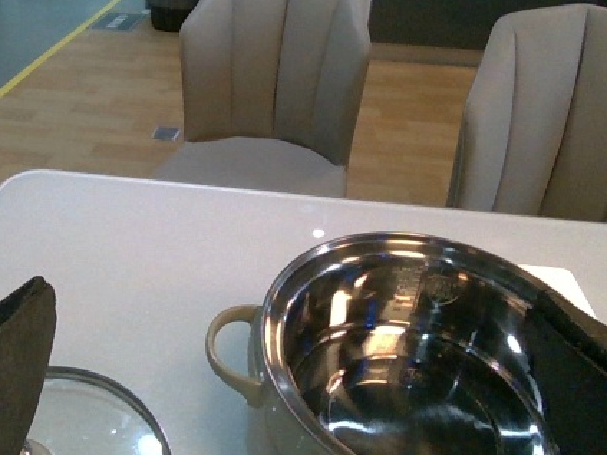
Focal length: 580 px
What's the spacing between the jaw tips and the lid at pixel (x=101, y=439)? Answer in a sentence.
The gap from the gripper tips to the lid at pixel (x=101, y=439) is around 0.426 meters.

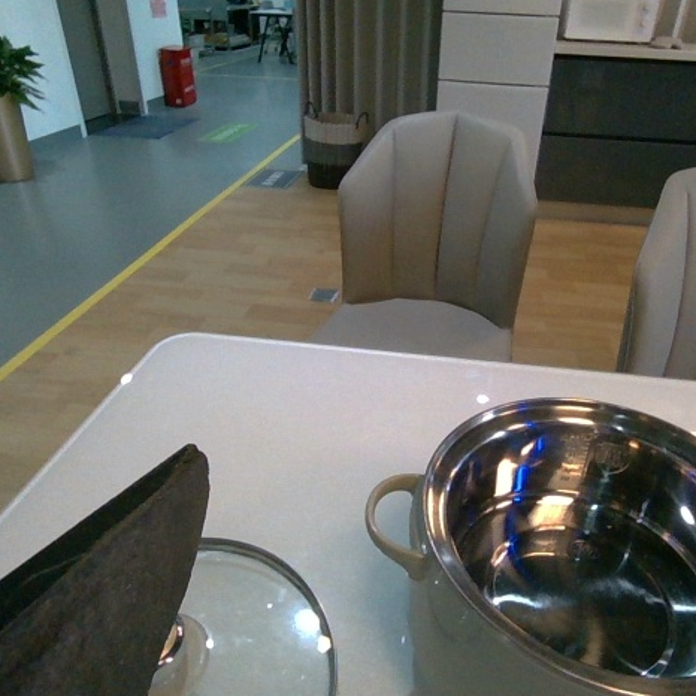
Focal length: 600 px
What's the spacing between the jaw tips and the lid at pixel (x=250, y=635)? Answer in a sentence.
The gap from the gripper tips to the lid at pixel (x=250, y=635) is around 0.418 meters.

